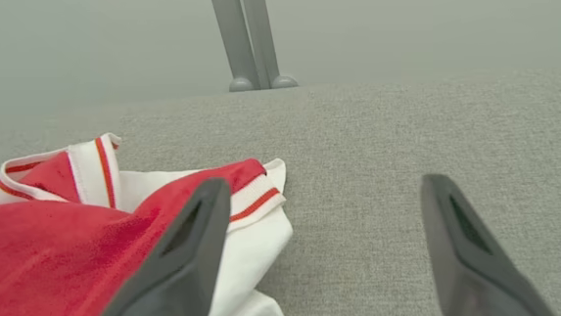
i need the depth for pixel (459, 104)
I need it in mm.
353

i need the depth for pixel (294, 143)
I need it in mm.
338

i need the depth for pixel (60, 67)
I need it in mm.
784

i need the depth for pixel (434, 120)
I need it in mm.
336

i need the depth for pixel (243, 205)
I need it in mm.
217

i need the depth for pixel (7, 91)
I need it in mm.
829

